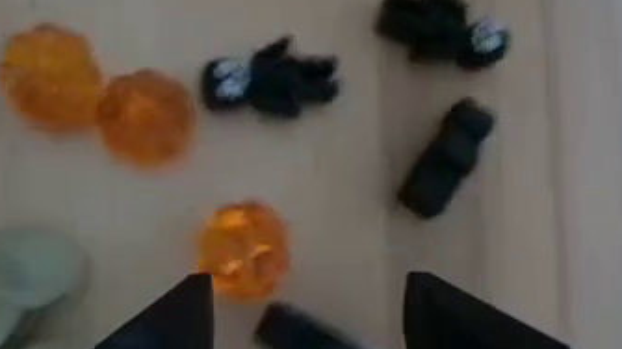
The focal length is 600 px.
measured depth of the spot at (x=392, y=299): 15.6 cm
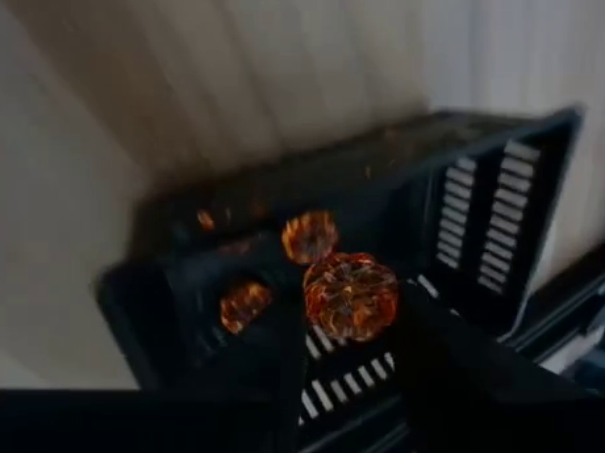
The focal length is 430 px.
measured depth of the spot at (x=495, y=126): 13.7 cm
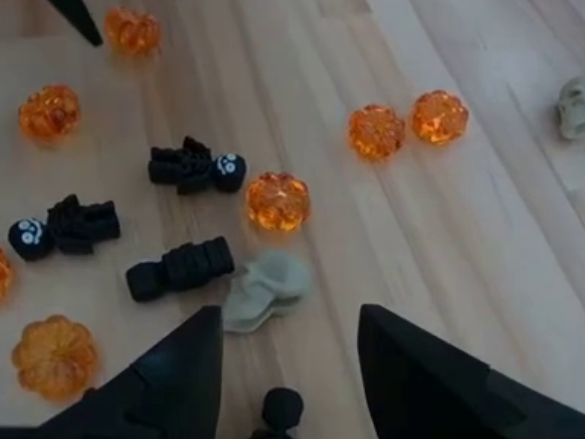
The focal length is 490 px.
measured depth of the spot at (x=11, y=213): 16.3 cm
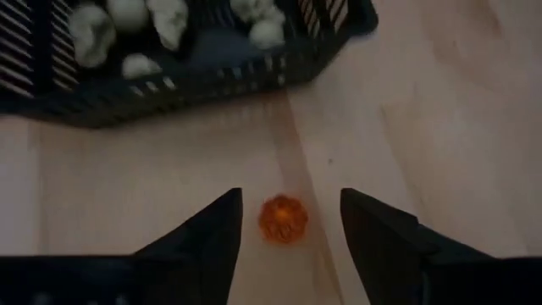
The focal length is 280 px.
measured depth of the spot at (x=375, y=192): 14.1 cm
